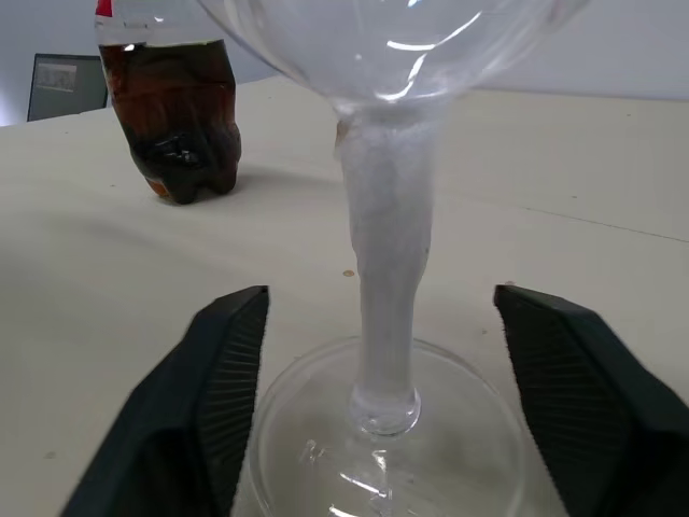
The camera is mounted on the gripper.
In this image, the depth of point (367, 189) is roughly 7.1 cm.
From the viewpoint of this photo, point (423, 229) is 7.9 cm away.
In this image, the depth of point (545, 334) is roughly 7.9 cm.
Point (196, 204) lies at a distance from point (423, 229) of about 22.4 cm.
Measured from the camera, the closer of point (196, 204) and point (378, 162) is point (378, 162).
